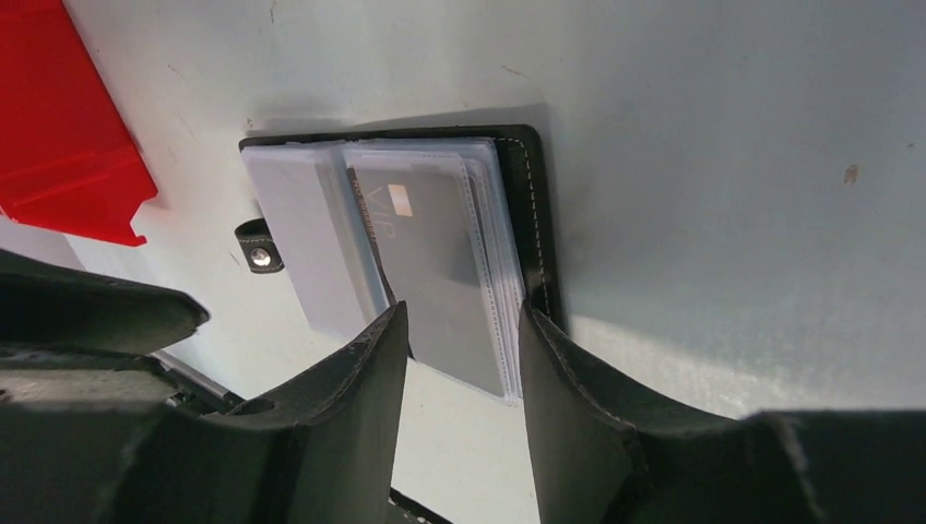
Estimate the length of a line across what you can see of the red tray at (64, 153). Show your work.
Actual size ≈ 12.1 cm
Opposite edges: (79, 34), (79, 236)
Size in pixels = 236 − 34 = 202 px
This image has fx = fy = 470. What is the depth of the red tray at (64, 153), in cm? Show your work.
Depth = focal length × actual size ÷ size in pixels = 470 × 12.1 ÷ 202 = 28.2 cm
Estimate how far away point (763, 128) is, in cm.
9.5
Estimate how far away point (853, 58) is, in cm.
8.2
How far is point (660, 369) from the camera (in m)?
0.139
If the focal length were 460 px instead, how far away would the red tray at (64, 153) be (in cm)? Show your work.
Depth = focal length × actual size ÷ size in pixels = 460 × 12.1 ÷ 202 = 27.6 cm
